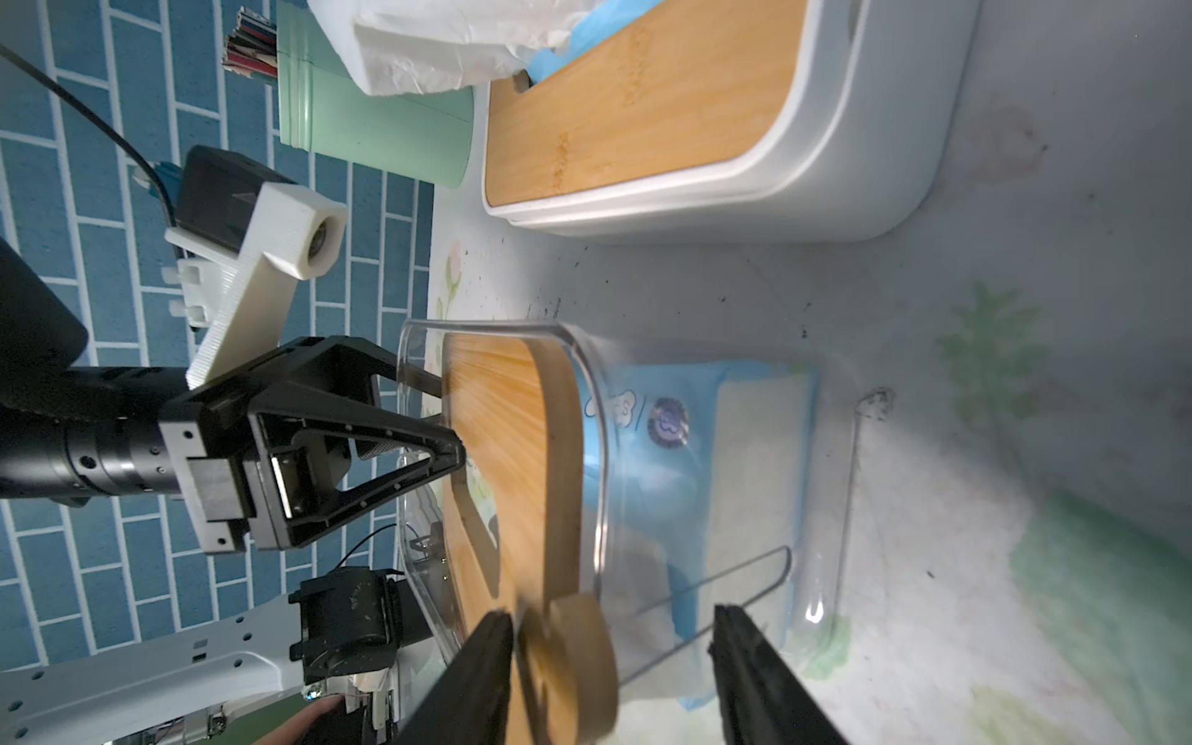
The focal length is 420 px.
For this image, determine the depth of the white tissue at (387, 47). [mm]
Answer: Looking through the camera, the white tissue at (387, 47) is about 140 mm away.
